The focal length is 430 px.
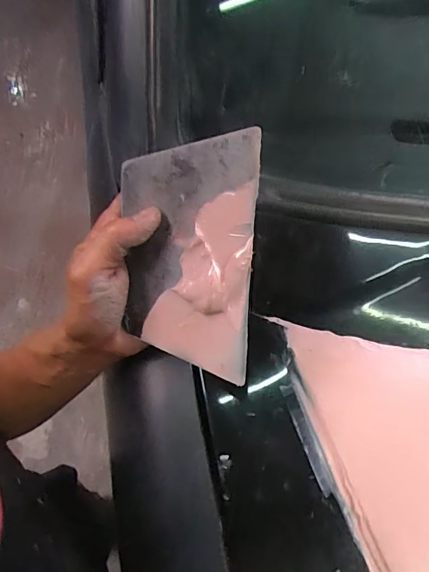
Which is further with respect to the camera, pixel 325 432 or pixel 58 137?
pixel 58 137

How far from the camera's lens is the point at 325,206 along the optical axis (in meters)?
0.34

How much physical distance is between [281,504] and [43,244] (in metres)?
1.75

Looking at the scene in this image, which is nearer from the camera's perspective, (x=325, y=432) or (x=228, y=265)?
(x=228, y=265)

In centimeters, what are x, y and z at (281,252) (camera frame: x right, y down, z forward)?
(5.5, -2.8, 35.3)

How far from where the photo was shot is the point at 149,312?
0.930ft

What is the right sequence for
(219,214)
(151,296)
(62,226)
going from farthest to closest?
(62,226) > (151,296) > (219,214)

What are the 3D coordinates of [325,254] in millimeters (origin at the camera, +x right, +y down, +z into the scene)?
(89, -25, 347)

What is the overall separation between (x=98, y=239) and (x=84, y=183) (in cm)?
193.9

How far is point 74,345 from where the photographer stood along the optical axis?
0.986 ft

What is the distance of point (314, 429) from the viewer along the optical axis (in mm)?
294

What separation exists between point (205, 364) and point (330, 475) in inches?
4.40

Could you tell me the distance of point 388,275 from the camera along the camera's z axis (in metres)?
0.34

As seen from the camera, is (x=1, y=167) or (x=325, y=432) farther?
(x=1, y=167)

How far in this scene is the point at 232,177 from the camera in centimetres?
24.1

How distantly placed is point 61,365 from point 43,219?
1784mm

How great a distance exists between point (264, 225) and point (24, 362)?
0.22m

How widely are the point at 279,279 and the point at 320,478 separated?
0.494 feet

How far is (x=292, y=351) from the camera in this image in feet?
1.02

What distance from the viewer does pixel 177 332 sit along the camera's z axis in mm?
274

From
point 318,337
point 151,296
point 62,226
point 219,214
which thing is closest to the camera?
point 219,214

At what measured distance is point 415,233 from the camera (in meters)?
0.34

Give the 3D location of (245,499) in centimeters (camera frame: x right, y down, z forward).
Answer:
(2.1, 14.5, 29.3)
